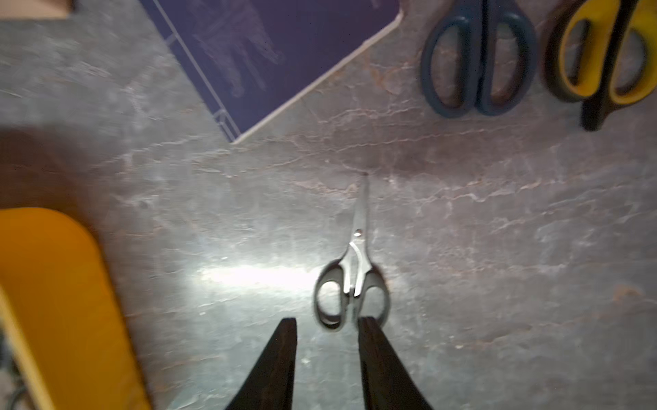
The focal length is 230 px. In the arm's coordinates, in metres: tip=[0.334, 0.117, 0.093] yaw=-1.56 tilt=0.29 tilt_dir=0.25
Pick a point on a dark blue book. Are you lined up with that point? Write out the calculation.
Dark blue book: at (269, 53)
Where the gripper would land: (333, 251)
Error right in the image: about -0.042 m
Error up in the image: about 0.125 m
Image right, in the arm's axes = (cos(yaw), sin(yaw)) = (cos(-1.56), sin(-1.56)) = (0.011, -1.000)
Image up, in the arm's axes = (-sin(yaw), cos(yaw)) = (1.000, 0.011)
Move = error right * image right + error up * image up = -0.042 * (0.011, -1.000) + 0.125 * (1.000, 0.011) = (0.125, 0.043) m
Target = tip + move = (0.334, 0.117) + (0.125, 0.043) = (0.459, 0.160) m
Length of the move = sqrt(0.125^2 + 0.043^2) = 0.132 m
Lined up (within 0.02 m)? 0.132 >= 0.02, so no
